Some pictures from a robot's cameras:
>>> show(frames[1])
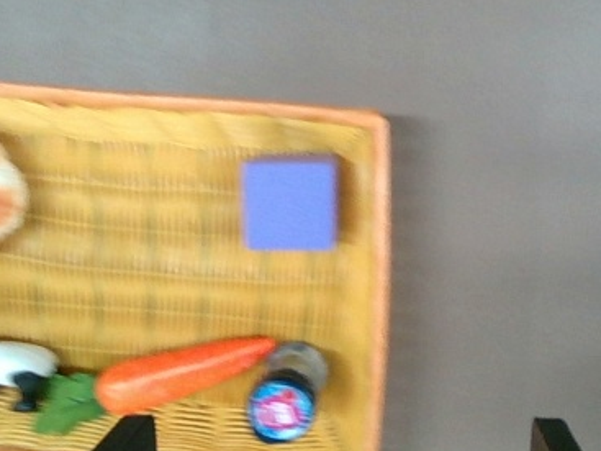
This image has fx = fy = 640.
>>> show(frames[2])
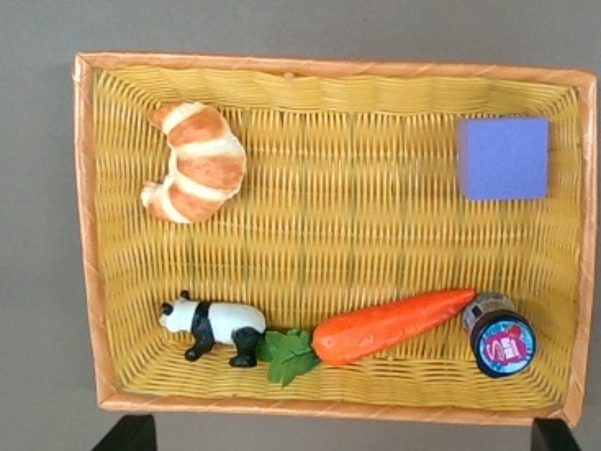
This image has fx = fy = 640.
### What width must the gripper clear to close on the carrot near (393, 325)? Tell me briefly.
Around 3.4 centimetres across.

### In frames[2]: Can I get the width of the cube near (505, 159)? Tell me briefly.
Just about 6.9 centimetres.

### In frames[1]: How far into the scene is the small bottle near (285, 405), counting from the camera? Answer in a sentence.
The depth is 43.5 centimetres.

